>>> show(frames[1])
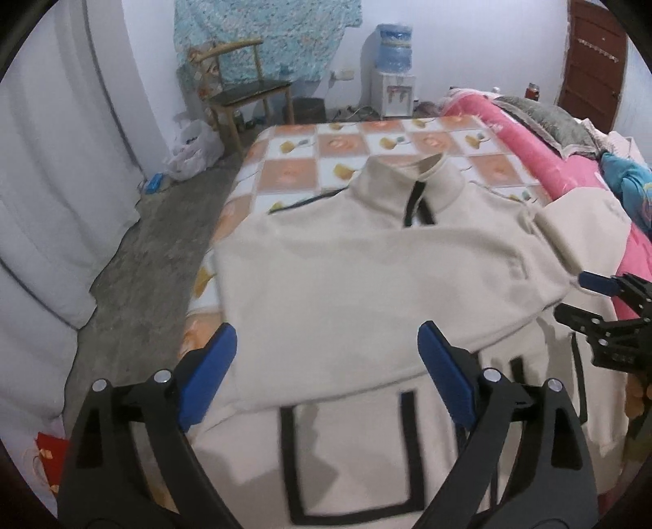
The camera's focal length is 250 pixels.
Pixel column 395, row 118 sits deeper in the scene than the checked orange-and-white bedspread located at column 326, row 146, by 1.173 m.
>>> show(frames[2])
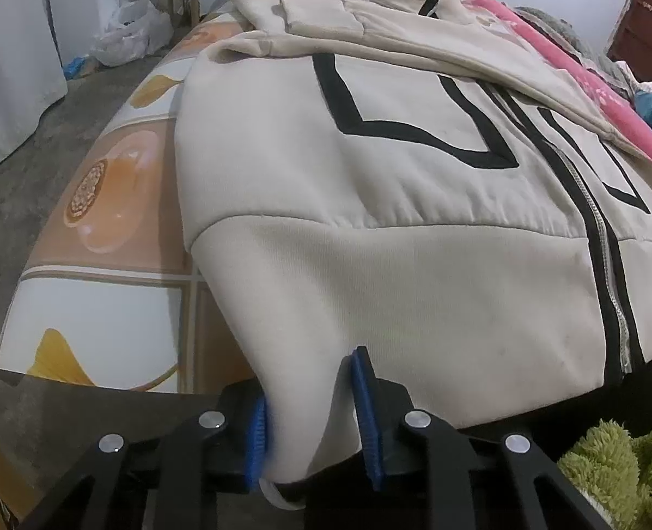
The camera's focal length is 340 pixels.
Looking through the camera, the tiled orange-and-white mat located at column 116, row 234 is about 0.120 m away.
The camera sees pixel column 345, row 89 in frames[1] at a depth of 1.630 m.
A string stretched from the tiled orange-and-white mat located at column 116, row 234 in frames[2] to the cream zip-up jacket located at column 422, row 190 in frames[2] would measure 0.131 m.
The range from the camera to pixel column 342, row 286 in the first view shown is 0.261 m.
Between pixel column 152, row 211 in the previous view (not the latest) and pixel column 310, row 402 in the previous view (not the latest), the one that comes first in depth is pixel column 310, row 402 in the previous view (not the latest).
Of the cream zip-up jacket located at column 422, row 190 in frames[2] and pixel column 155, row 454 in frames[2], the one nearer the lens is pixel column 155, row 454 in frames[2].
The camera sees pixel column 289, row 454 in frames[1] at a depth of 0.162 m.
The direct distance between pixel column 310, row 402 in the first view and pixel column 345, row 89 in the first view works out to 2.040 m.
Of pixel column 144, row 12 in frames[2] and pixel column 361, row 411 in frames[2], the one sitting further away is pixel column 144, row 12 in frames[2].
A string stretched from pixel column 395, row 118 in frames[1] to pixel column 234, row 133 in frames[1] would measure 1.183 m.
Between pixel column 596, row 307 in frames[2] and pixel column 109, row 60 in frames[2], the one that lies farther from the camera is pixel column 109, row 60 in frames[2].
